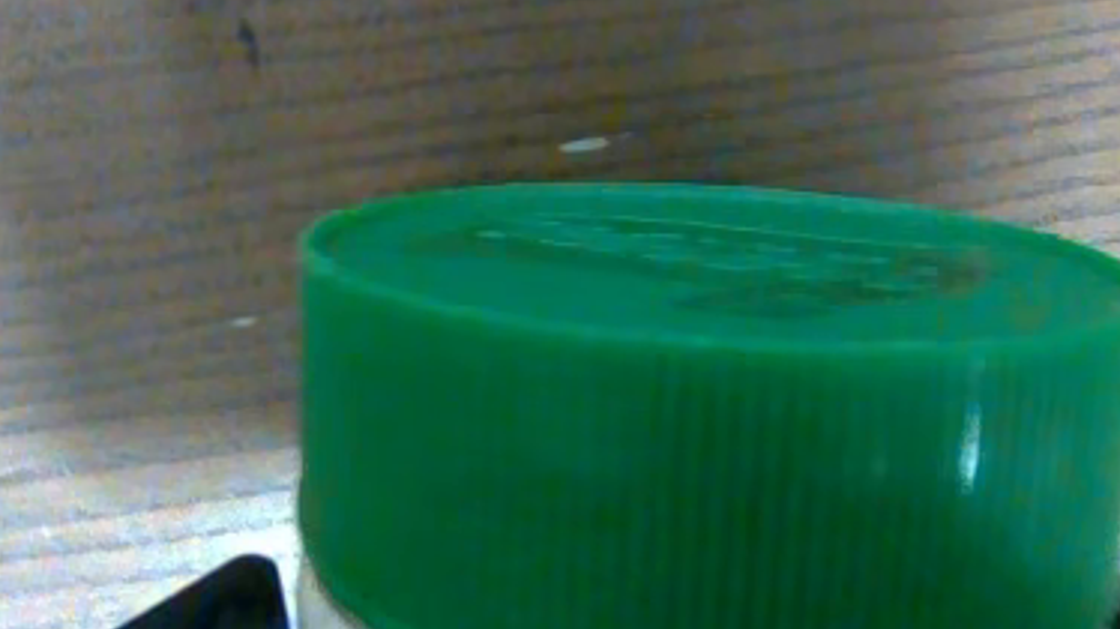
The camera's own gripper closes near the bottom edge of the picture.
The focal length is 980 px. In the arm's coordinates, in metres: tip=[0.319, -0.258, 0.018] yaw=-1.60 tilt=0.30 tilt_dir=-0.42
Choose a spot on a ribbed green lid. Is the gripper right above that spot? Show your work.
Ribbed green lid: at (720, 420)
Where the gripper would land: (647, 614)
Offset right in the image ≈ 0.002 m
Offset up in the image ≈ 0.028 m
Image right, in the arm's axes = (cos(yaw), sin(yaw)) = (cos(-1.60), sin(-1.60)) = (-0.029, -1.000)
Image up, in the arm's axes = (-sin(yaw), cos(yaw)) = (1.000, -0.029)
Move = offset right × image right + offset up × image up = 0.002 × (-0.029, -1.000) + 0.028 × (1.000, -0.029) = (0.028, -0.003) m
New position = tip + move = (0.319, -0.258) + (0.028, -0.003) = (0.347, -0.261) m
Length of the move = √(0.028² + (-0.003)²) = 0.028 m
Lined up (within 0.02 m)? 0.028 ≥ 0.02, so no
